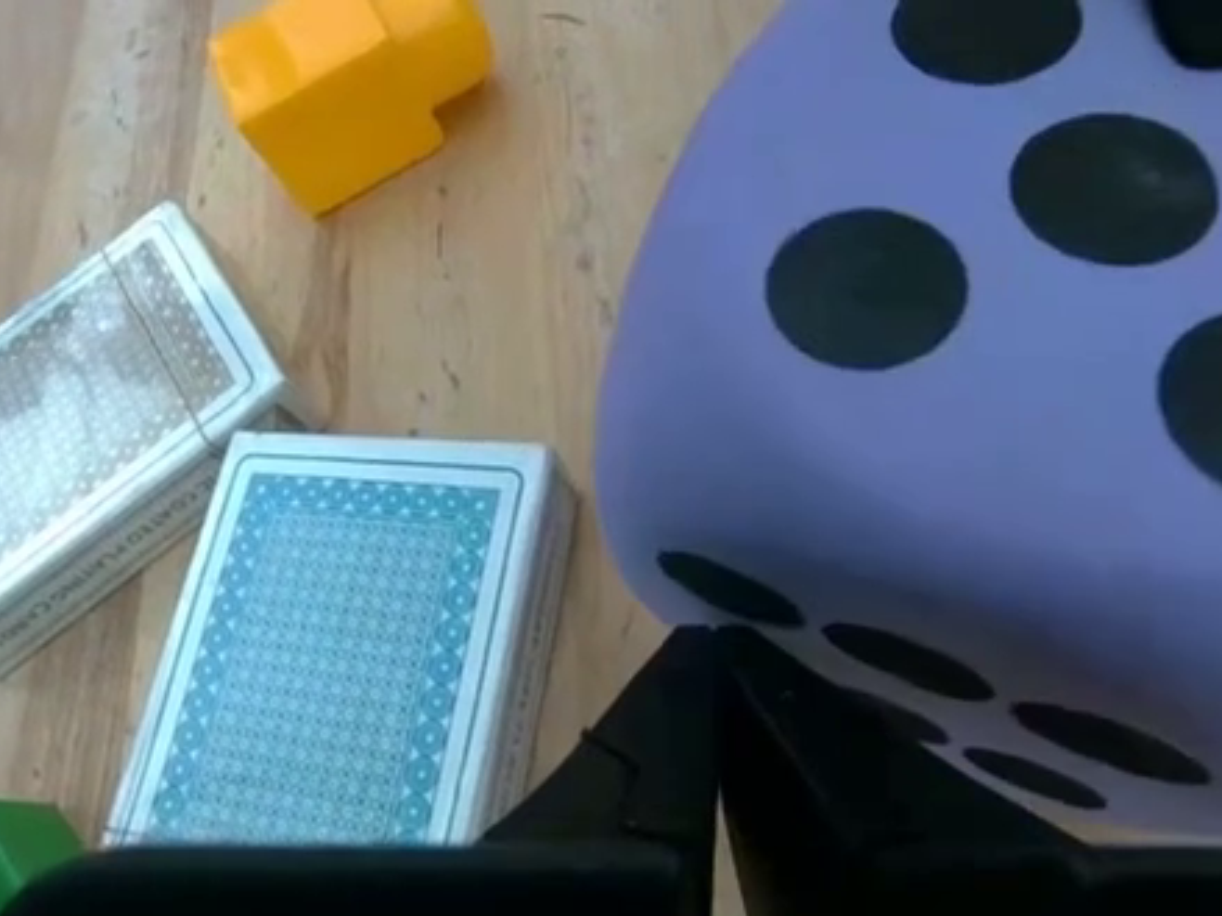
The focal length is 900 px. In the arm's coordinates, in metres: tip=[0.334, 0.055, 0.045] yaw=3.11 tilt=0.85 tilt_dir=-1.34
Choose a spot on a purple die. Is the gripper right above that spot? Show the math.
Purple die: pixel (1053, 402)
Where the gripper would land: (758, 731)
Error right in the picture ≈ 0.036 m
Error up in the picture ≈ 0.008 m
Picture right, in the arm's axes = (cos(yaw), sin(yaw)) = (cos(3.11), sin(3.11)) = (-1.000, 0.032)
Picture up, in the arm's axes = (-sin(yaw), cos(yaw)) = (-0.032, -1.000)
Move = error right × picture right + error up × picture up = 0.036 × (-1.000, 0.032) + 0.008 × (-0.032, -1.000) = (-0.036, -0.007) m
Goal = tip + move = (0.334, 0.055) + (-0.036, -0.007) = (0.298, 0.048) m
Length of the move = √((-0.036)² + (-0.007)²) = 0.037 m
Lined up (within 0.02 m)? 0.037 ≥ 0.02, so no
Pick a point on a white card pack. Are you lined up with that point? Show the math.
White card pack: pixel (335, 733)
Where the gripper would land: (758, 731)
Error right in the picture ≈ -0.065 m
Error up in the picture ≈ -0.001 m
Picture right, in the arm's axes = (cos(yaw), sin(yaw)) = (cos(3.11), sin(3.11)) = (-1.000, 0.032)
Picture up, in the arm's axes = (-sin(yaw), cos(yaw)) = (-0.032, -1.000)
Move = error right × picture right + error up × picture up = -0.065 × (-1.000, 0.032) + (-0.001) × (-0.032, -1.000) = (0.065, -0.001) m
Goal = tip + move = (0.334, 0.055) + (0.065, -0.001) = (0.399, 0.054) m
Length of the move = √(0.065² + (-0.001)²) = 0.065 m
Lined up (within 0.02 m)? 0.065 ≥ 0.02, so no
